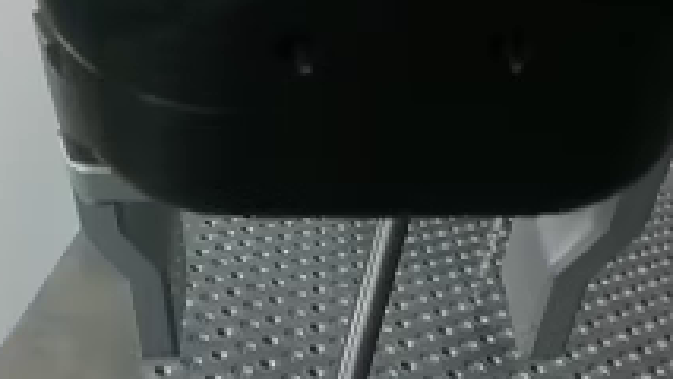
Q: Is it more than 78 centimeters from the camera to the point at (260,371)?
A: No.
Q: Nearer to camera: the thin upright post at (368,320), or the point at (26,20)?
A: The thin upright post at (368,320) is the nearer one.
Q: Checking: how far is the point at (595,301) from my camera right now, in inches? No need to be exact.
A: Depth: 20 inches.
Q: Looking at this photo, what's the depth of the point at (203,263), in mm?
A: Somewhere near 462 millimeters.
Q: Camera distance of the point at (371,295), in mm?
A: Its depth is about 335 millimeters.
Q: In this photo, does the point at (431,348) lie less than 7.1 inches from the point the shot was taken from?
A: No.
